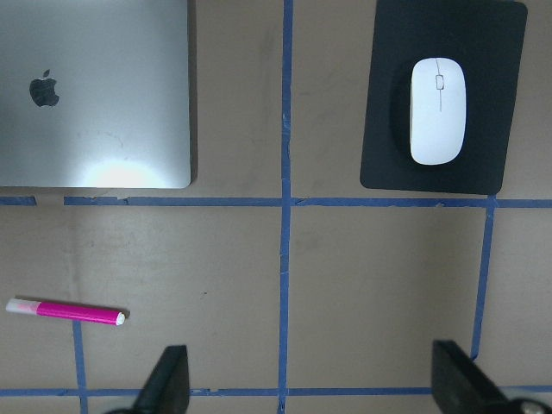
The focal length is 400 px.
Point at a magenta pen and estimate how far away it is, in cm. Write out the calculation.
Pixel: (73, 312)
Endpoints: (8, 304), (124, 318)
Span in the image = √((124 − 8)² + (318 − 304)²) = 117 px
Physical span ≈ 13.7 cm
Depth = focal length × physical span ÷ span in the image = 400 × 13.7 ÷ 117 = 46.8 cm
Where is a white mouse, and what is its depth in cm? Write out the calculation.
Pixel: (437, 86)
Endpoints: (437, 164), (439, 58)
Span in the image = √((439 − 437)² + (164 − 58)²) = 106 px
Physical span ≈ 11.1 cm
Depth = focal length × physical span ÷ span in the image = 400 × 11.1 ÷ 106 = 41.9 cm
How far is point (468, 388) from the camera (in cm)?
11.7
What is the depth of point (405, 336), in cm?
49.0
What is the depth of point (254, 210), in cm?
45.7
